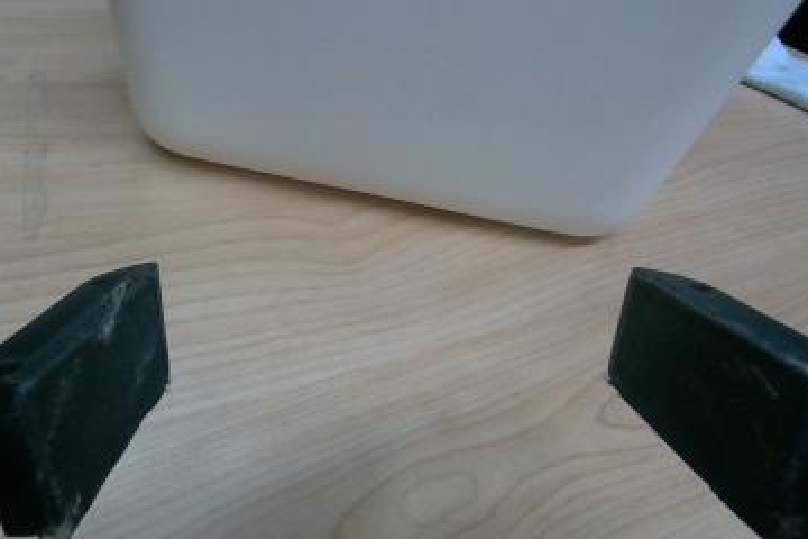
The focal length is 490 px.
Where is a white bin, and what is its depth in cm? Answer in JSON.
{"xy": [452, 102], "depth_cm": 18.6}
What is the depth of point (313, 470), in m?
0.14
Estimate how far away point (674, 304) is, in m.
0.08
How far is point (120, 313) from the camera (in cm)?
7.8
